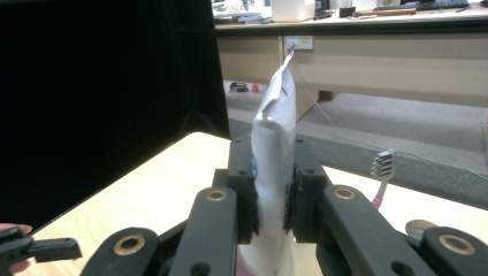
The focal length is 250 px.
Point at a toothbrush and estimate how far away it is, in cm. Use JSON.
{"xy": [383, 162], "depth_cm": 21.7}
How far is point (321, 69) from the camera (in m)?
1.496
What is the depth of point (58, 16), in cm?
99.9
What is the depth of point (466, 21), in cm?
74.2
